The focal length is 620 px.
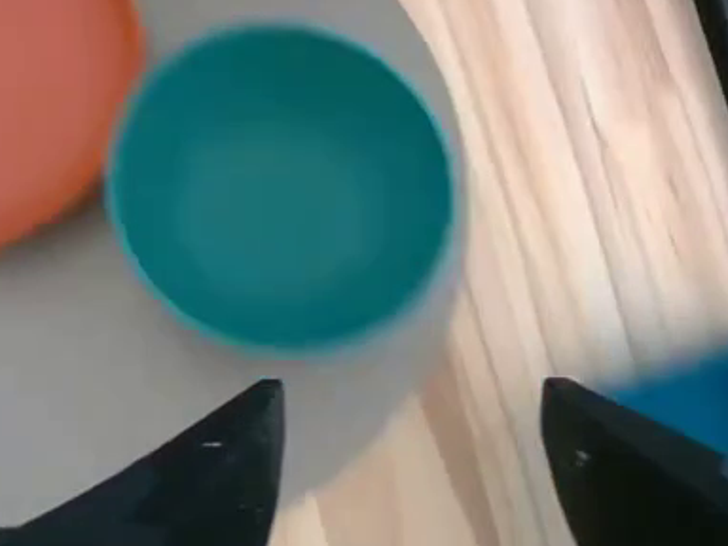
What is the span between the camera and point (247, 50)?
0.283 meters

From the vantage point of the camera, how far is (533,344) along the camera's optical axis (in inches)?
14.06

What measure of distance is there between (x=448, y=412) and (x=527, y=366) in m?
0.056

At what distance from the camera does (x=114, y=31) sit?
31.7cm

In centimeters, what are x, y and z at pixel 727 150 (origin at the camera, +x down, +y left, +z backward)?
(-8.3, -24.7, -41.6)

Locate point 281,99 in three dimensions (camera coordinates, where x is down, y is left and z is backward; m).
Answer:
(-0.085, 0.041, -0.305)

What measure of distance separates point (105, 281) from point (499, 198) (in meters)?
0.225

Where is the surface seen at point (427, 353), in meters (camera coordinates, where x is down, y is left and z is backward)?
(0.045, -0.035, -0.338)

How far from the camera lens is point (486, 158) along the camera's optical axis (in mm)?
370

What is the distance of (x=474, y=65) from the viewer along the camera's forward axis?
0.380m

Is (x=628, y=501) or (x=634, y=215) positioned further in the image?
(x=634, y=215)

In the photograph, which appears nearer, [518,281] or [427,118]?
[427,118]

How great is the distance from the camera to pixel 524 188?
14.67 inches

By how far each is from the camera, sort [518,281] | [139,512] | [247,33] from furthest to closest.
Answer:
[518,281], [247,33], [139,512]

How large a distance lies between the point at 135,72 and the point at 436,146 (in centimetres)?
16.0

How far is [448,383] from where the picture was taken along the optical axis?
0.340m

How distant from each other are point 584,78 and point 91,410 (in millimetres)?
350

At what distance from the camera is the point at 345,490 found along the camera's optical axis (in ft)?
1.037

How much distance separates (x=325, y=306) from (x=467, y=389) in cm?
10.3

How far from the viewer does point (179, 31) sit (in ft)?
1.107

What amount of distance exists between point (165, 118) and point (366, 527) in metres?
0.227

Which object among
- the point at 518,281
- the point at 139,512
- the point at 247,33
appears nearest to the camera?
the point at 139,512

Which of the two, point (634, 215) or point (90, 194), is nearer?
point (90, 194)
